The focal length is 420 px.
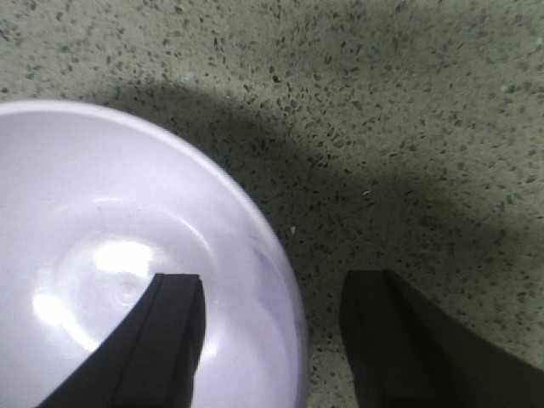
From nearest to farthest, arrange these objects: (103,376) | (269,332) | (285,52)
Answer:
(103,376)
(269,332)
(285,52)

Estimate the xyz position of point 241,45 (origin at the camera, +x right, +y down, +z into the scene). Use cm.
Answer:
(-1.1, -5.6, 16.1)

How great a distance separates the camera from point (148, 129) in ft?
0.348

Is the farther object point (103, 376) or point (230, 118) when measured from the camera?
point (230, 118)

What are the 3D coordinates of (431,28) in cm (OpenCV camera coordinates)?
(6.1, -6.1, 16.1)

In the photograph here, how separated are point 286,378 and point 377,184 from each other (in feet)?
0.261

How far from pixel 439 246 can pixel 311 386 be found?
0.076 meters

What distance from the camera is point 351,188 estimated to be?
0.539 feet

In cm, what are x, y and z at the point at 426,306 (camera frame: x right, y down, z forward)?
(3.3, 2.5, 9.2)

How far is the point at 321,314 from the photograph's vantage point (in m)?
0.170

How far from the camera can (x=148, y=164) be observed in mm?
132

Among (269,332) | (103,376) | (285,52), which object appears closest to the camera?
(103,376)

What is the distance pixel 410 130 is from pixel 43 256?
5.68 inches

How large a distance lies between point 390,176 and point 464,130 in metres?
0.033

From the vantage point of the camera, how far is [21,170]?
0.425ft

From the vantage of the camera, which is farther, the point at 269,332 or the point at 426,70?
the point at 426,70

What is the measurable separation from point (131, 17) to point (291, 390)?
141mm

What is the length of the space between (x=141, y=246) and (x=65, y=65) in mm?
76

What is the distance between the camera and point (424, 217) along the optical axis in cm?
16.5

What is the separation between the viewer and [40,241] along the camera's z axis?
15.1 centimetres

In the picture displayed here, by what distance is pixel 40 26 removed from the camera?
162 millimetres

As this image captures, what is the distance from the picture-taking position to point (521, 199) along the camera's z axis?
16.5 centimetres

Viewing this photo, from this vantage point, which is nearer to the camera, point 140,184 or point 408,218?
point 140,184
